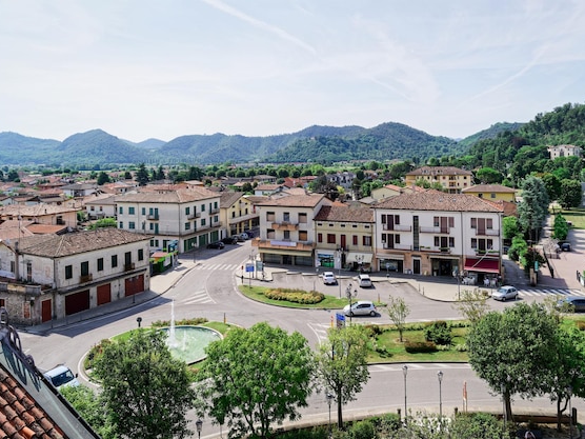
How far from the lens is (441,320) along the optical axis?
39146 mm

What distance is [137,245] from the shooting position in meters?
49.4

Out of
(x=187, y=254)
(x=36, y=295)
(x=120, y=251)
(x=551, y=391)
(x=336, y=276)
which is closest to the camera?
(x=551, y=391)

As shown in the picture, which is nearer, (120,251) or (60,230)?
(120,251)

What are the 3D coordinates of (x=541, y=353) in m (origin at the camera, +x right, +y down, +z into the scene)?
(11.58, 6.22, 20.07)

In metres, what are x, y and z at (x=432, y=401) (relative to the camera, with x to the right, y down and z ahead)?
(8.17, 10.59, 25.15)

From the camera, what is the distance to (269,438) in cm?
2121

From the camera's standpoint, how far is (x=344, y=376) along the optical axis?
69.1 ft

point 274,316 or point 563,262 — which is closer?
point 274,316

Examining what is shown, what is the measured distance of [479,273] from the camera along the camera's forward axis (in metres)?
52.8

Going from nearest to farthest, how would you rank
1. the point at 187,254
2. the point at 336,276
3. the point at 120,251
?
the point at 120,251 → the point at 336,276 → the point at 187,254

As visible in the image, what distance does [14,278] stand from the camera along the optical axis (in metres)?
43.8

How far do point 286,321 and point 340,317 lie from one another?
20.6 ft

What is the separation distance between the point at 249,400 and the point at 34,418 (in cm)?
1229

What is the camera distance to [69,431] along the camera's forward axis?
286 inches

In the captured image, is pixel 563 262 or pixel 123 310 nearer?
pixel 123 310

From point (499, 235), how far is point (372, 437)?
37.8m

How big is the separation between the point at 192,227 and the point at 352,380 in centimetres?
5634

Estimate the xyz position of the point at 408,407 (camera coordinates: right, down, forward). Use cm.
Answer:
(658, 1066, 2448)

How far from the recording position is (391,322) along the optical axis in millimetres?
39128

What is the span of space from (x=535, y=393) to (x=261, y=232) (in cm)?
4687

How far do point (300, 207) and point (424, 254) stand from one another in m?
17.9

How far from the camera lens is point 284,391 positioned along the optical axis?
18.9 meters
